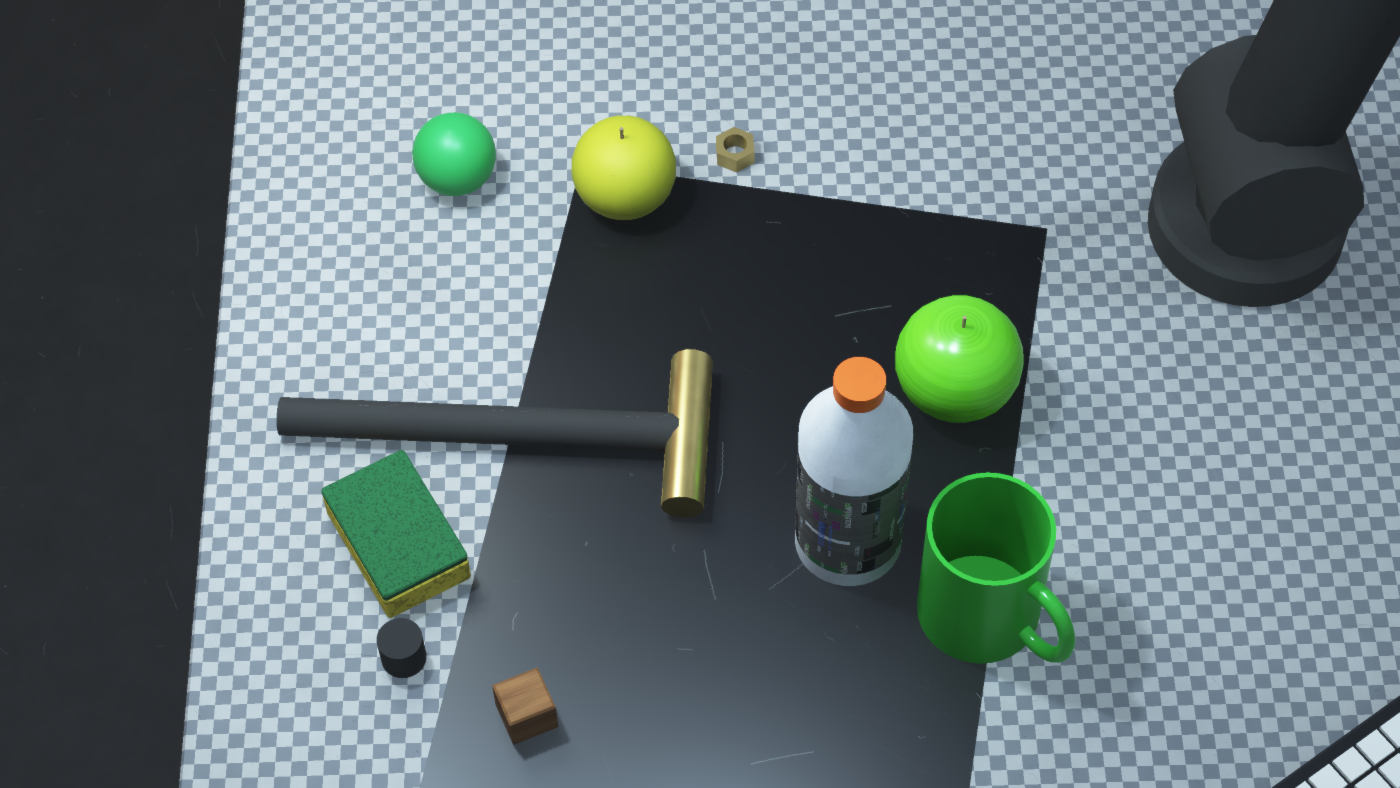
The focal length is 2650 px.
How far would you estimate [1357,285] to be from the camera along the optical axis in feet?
5.80

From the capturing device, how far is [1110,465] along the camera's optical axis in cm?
169.7

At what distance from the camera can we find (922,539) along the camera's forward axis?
167.0 cm

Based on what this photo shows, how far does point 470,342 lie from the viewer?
1753 mm

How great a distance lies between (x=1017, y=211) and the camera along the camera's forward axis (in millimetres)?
1805

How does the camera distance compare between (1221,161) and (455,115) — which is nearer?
(1221,161)

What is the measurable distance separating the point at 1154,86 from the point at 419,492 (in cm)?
60.2

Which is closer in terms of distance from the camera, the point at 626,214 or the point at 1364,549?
the point at 1364,549

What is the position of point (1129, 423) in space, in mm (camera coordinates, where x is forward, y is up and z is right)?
(1714, -19, 278)

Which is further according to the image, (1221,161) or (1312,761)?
(1221,161)

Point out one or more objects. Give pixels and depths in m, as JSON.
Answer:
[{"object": "hammer", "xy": [539, 427], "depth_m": 1.690}, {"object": "nut", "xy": [737, 141], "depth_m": 1.832}]

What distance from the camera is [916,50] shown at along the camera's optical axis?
1881 mm

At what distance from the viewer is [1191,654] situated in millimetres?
1625

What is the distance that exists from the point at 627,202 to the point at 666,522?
227 millimetres

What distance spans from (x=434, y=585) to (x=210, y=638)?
14.2 cm

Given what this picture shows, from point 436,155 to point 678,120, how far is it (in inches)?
7.12

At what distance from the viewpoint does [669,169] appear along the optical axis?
5.809 ft

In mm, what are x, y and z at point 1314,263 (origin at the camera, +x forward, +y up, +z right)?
(1738, 85, 403)
